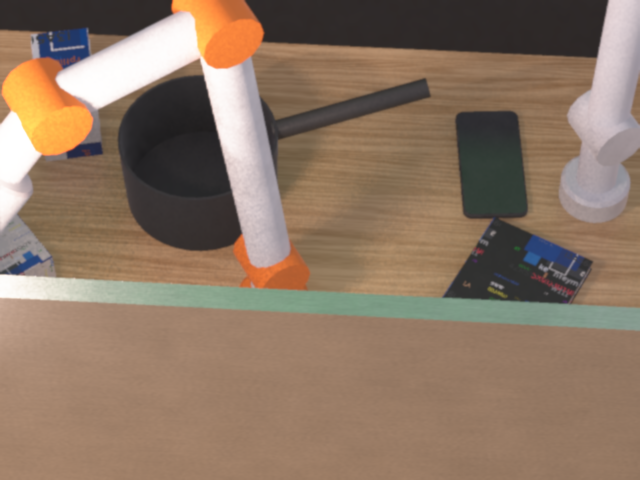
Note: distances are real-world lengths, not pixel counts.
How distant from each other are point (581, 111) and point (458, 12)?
27.33 inches

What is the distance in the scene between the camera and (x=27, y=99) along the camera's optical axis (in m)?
1.639

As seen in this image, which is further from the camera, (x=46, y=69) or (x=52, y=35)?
(x=52, y=35)

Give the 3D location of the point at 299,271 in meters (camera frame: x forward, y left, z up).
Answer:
(1.972, 0.021, -0.032)

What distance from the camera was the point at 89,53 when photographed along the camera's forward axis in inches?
85.53

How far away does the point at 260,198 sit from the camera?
1.858m

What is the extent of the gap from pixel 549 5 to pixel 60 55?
798 mm

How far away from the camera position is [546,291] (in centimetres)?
206.2

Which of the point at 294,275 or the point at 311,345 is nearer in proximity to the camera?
the point at 311,345

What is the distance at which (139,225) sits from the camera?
2131 mm

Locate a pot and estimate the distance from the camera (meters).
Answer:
(194, 160), 2.179 meters

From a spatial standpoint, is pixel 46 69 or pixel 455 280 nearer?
pixel 46 69

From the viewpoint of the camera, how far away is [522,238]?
2102 millimetres

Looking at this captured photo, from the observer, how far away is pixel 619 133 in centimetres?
201.5

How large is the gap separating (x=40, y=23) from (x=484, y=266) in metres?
0.963

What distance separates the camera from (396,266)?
6.889 ft

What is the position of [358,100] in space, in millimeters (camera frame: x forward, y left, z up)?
(2089, -41, 148)

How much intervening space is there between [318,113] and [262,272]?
0.218 metres
